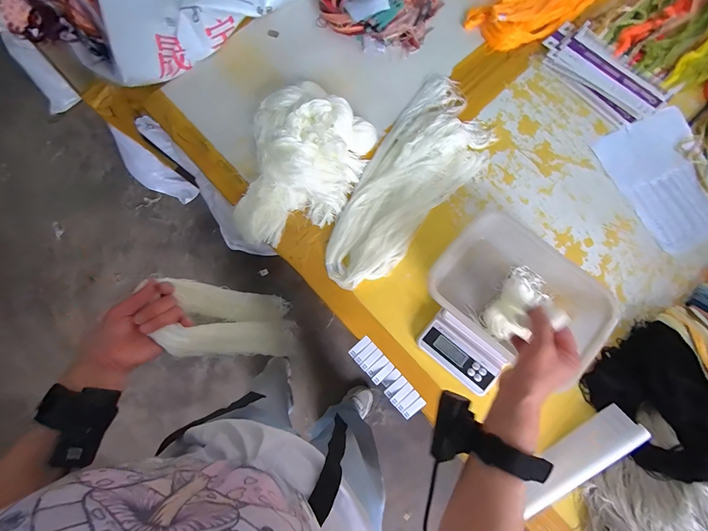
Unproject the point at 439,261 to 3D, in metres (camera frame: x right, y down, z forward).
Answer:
(0.150, -0.007, 0.554)

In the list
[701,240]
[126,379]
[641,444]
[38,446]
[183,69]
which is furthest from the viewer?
[126,379]

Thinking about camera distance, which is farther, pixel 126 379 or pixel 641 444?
pixel 126 379

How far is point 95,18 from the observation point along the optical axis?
68.2 centimetres

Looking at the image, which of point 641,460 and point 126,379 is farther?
point 126,379

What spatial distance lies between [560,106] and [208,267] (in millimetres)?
1340

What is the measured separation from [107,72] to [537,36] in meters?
1.105

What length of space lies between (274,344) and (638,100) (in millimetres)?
1011

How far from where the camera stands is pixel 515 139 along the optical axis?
71.4cm

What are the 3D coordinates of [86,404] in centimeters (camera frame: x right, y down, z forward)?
(-27.5, 14.3, 32.3)

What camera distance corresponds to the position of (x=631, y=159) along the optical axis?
0.700m

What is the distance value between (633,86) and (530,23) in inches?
11.05

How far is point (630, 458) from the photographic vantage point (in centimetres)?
53.9

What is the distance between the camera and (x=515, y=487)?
295 mm

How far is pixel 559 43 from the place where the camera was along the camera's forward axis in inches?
29.34

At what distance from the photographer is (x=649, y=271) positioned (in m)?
0.648

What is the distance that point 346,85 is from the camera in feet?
2.517

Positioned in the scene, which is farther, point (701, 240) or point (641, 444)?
point (701, 240)

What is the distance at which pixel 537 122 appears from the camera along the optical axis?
724 mm

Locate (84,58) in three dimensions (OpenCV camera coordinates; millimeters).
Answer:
(-700, -537, 817)

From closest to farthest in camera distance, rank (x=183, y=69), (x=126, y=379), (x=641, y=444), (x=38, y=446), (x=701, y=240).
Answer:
(x=38, y=446), (x=641, y=444), (x=701, y=240), (x=183, y=69), (x=126, y=379)

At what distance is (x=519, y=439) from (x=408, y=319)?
13.24 inches

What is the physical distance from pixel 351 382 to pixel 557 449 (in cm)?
78.0
